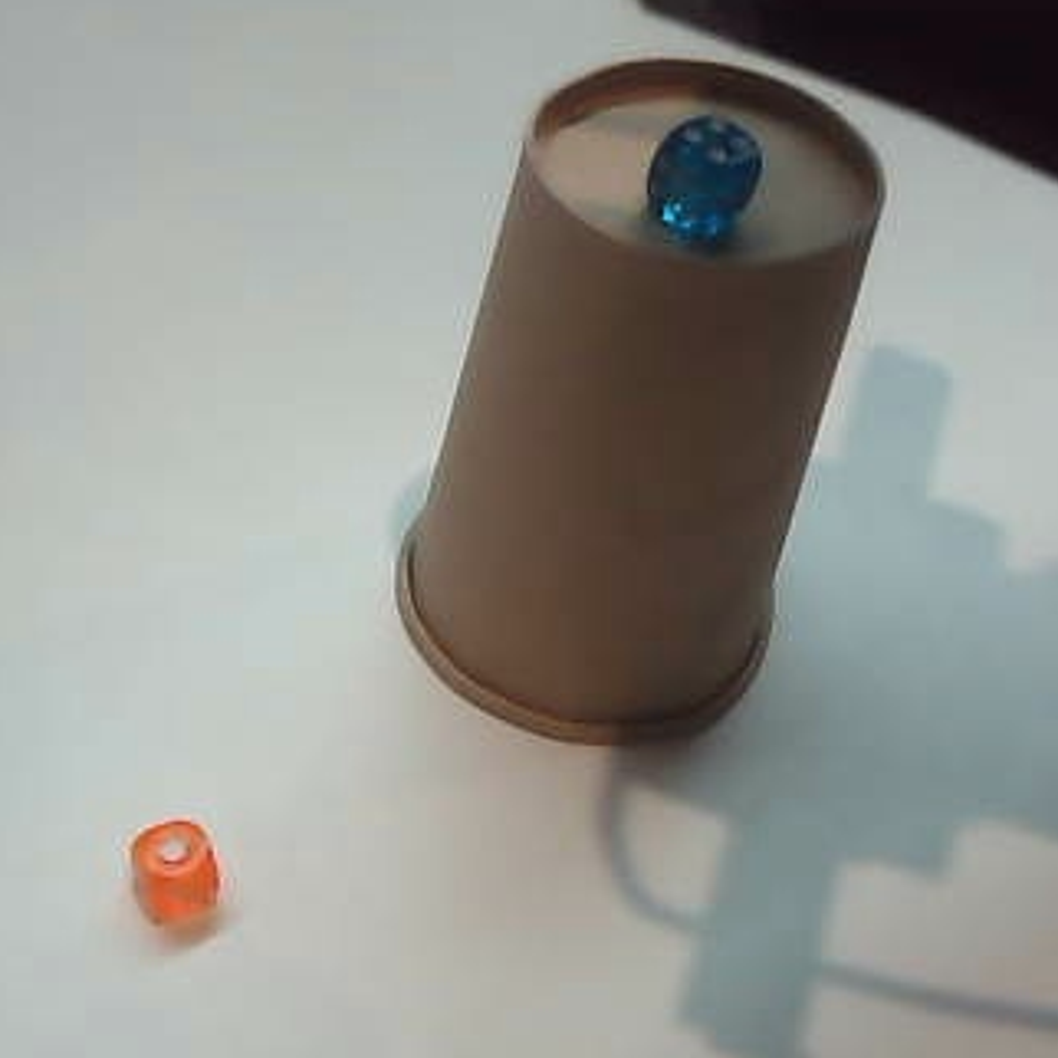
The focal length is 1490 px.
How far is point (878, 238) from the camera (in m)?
0.371
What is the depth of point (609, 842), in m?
0.257
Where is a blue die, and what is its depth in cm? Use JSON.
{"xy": [704, 175], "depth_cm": 20.4}
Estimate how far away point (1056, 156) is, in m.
0.165
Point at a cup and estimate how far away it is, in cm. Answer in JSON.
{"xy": [629, 422], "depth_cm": 22.2}
